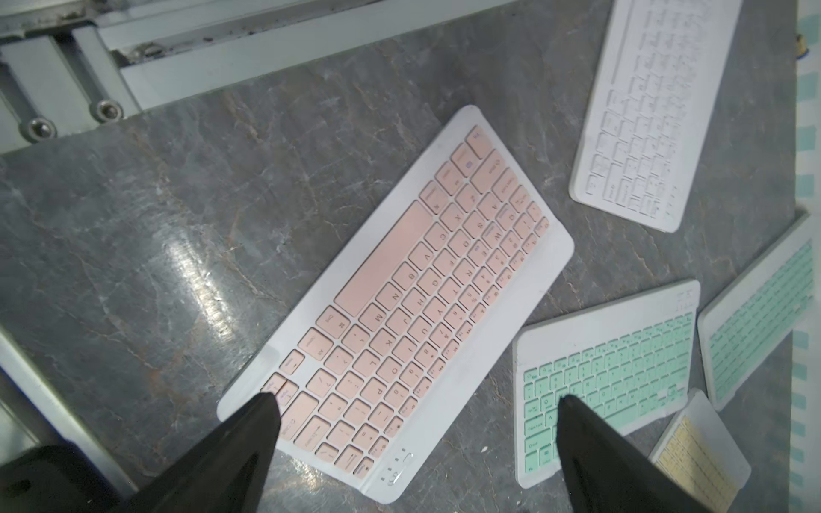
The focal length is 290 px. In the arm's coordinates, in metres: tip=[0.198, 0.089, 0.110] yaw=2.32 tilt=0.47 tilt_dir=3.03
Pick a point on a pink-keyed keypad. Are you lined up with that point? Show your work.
Pink-keyed keypad: pixel (403, 316)
Spot straight below the gripper: (359, 306)
Offset right in the image ~ 0.030 m
Offset up in the image ~ -0.010 m
Image right, in the arm's axes = (cos(yaw), sin(yaw)) = (cos(2.32), sin(2.32)) = (-0.681, 0.732)
Image up, in the arm's axes = (-sin(yaw), cos(yaw)) = (-0.732, -0.681)
Move = offset right * image right + offset up * image up = 0.030 * (-0.681, 0.732) + (-0.010) * (-0.732, -0.681) = (-0.013, 0.029) m
Target = tip + move = (0.198, 0.089) + (-0.013, 0.029) = (0.185, 0.118) m
Distance to move = sqrt((-0.013)**2 + 0.029**2) = 0.032 m
Lined up (within 0.02 m)? 0.032 >= 0.02, so no
